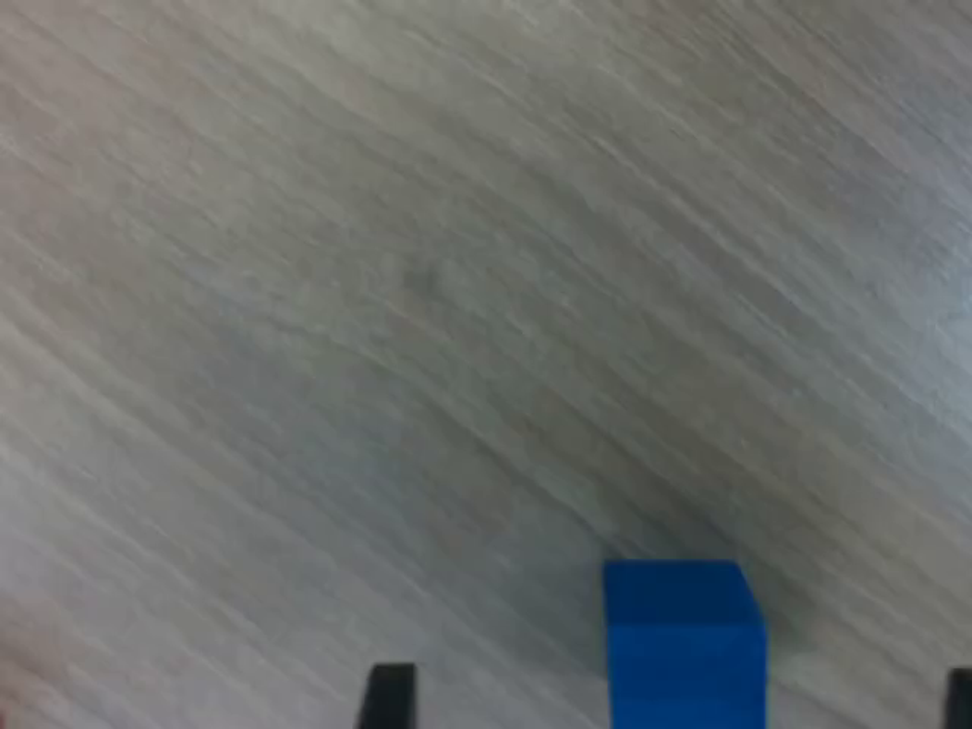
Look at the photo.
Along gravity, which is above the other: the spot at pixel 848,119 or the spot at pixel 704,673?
the spot at pixel 704,673
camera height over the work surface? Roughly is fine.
17 cm
